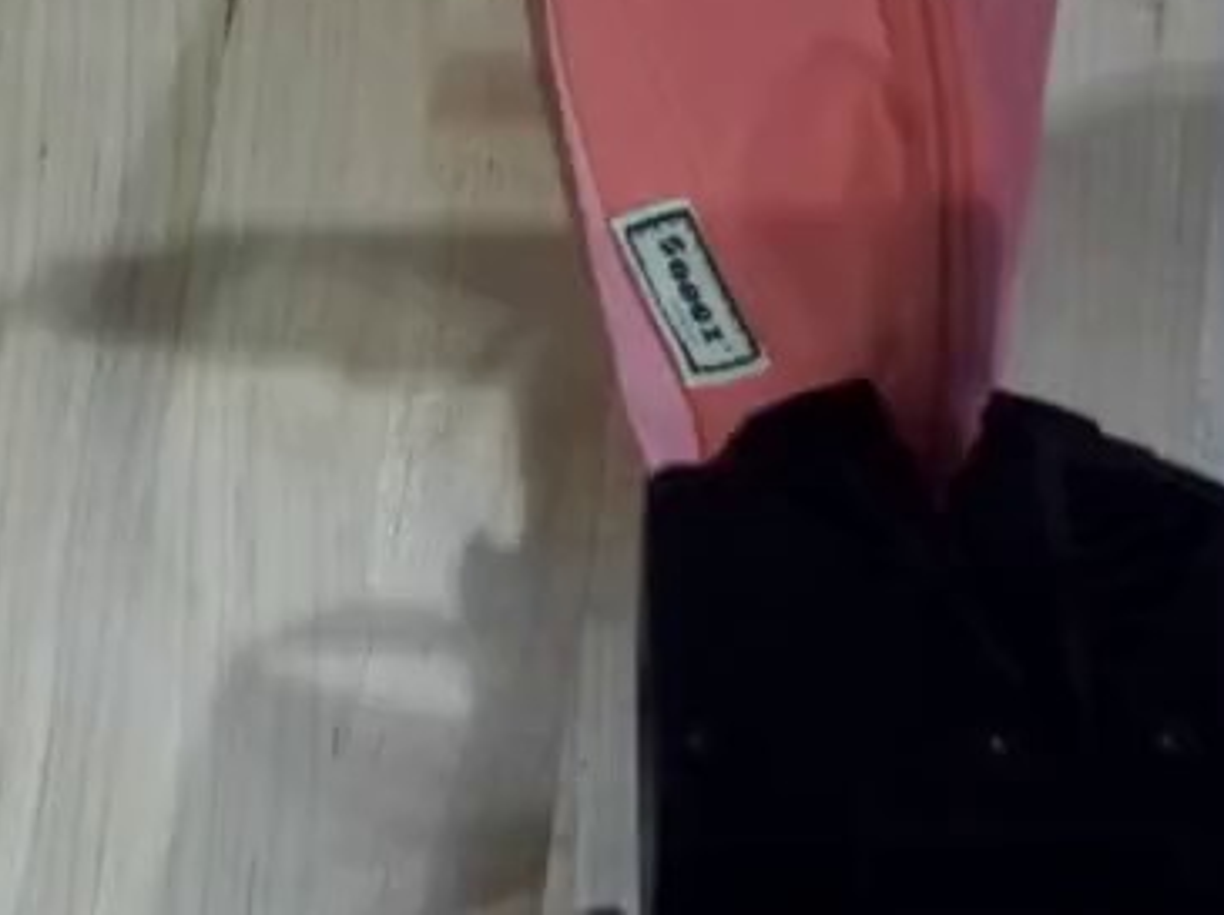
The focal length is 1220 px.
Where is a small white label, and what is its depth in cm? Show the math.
Position in the image: (719, 356)
Edges: (646, 209), (731, 380)
Span in the image = √((731 − 646)² + (380 − 209)²) = 191 px
Physical span ≈ 3.3 cm
Depth = focal length × physical span / span in the image = 1220 × 3.3 / 191 = 21.1 cm
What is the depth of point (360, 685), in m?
0.259
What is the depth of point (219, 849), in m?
0.254
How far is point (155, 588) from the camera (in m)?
0.256
